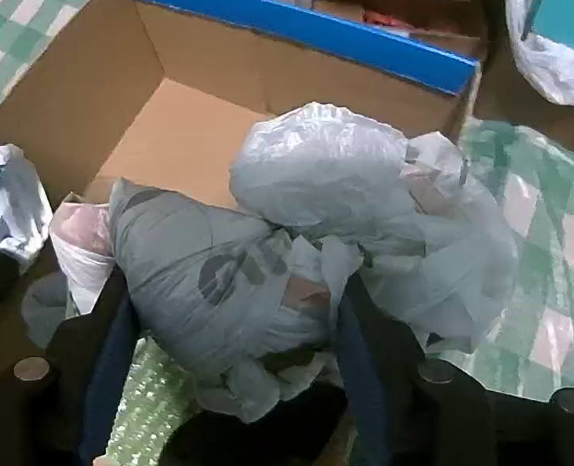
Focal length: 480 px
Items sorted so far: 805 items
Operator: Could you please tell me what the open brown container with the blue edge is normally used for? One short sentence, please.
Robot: A box like that is normally used for storing or carrying things.
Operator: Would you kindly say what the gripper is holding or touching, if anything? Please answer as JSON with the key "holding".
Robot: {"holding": "crumpled grey plastic bag"}
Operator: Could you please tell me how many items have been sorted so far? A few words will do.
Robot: 805 items
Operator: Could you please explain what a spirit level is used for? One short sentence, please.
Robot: A spirit level is used to check whether a surface is perfectly horizontal or vertical.
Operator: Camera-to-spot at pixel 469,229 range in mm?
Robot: Relative to the camera, the spot at pixel 469,229 sits at a depth of 126 millimeters.
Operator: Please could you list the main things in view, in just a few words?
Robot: Crumpled plastic bags, cardboard box, checked cloth, gripper fingers
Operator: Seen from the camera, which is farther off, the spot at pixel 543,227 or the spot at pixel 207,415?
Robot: Between the spot at pixel 543,227 and the spot at pixel 207,415, the object deeper in the scene is the spot at pixel 543,227.
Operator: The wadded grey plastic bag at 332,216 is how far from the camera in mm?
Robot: The range from the camera to the wadded grey plastic bag at 332,216 is 112 millimeters.
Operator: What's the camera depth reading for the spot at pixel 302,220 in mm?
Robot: Measured from the camera, the spot at pixel 302,220 is 112 millimeters away.
